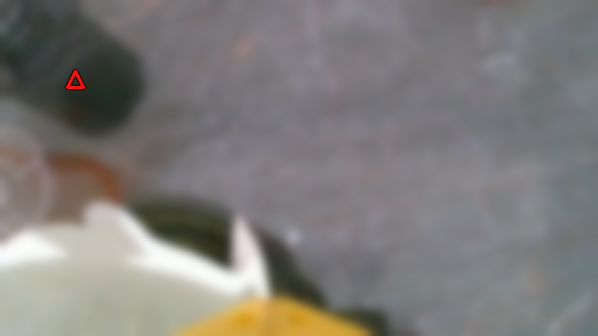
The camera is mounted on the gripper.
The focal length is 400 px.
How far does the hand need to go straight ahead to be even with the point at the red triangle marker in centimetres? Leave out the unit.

22.2

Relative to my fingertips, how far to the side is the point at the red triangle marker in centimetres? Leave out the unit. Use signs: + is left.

14.5

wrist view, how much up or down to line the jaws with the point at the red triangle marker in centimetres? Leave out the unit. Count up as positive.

0.3

